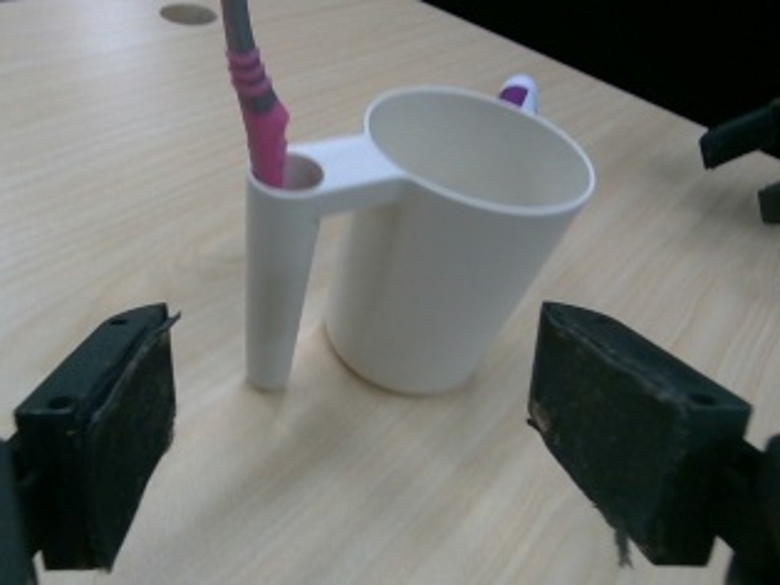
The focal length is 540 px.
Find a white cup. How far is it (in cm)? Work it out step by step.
Location: (444, 234)
Opposite edges: (246, 240), (560, 240)
Apparent size = 560 - 246 = 314 px
True size ≈ 9.8 cm
Distance = focal length * true size / apparent size = 540 * 9.8 / 314 = 16.9 cm
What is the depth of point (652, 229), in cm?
33.8
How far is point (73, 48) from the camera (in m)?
0.394
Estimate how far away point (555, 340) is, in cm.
9.2
